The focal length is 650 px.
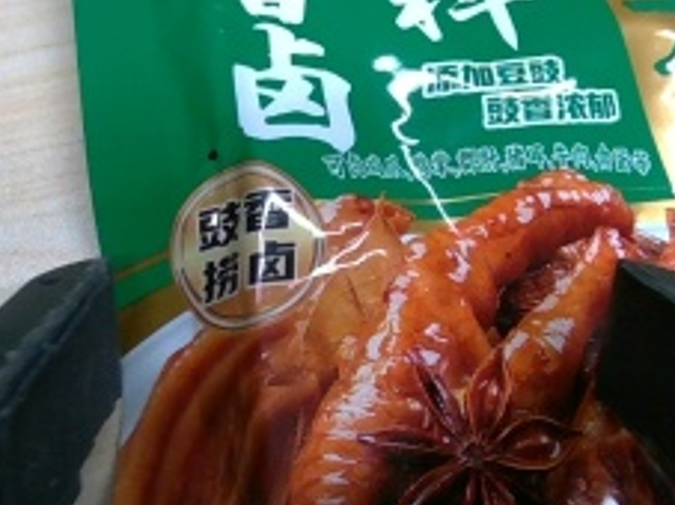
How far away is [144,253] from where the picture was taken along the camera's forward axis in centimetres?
10.5

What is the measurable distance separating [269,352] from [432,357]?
0.080ft

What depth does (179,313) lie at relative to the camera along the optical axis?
0.329 ft

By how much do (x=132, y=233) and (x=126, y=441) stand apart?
0.034 m

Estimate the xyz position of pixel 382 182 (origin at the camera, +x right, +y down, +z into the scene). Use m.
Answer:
(0.007, -0.012, 0.109)

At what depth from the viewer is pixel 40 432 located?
6.7cm

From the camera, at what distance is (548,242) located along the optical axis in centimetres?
10.8

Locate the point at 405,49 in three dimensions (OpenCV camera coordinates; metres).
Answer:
(0.013, -0.038, 0.122)

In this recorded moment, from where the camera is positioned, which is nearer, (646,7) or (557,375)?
(557,375)

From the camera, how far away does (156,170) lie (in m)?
0.109

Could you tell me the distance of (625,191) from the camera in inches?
4.50

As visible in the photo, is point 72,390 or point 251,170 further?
point 251,170

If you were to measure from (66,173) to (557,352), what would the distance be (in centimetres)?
9.1

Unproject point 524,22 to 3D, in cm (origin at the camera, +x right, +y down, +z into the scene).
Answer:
(3.6, -4.5, 12.9)

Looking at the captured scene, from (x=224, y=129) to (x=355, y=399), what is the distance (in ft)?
0.167

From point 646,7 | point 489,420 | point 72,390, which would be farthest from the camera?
point 646,7

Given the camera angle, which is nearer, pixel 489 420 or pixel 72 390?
pixel 72 390

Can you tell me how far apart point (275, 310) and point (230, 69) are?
46 millimetres

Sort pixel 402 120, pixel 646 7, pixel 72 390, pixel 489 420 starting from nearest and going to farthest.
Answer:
pixel 72 390 → pixel 489 420 → pixel 402 120 → pixel 646 7

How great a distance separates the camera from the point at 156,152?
0.362 ft

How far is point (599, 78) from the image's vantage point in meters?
0.124

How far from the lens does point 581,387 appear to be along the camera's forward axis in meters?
0.099
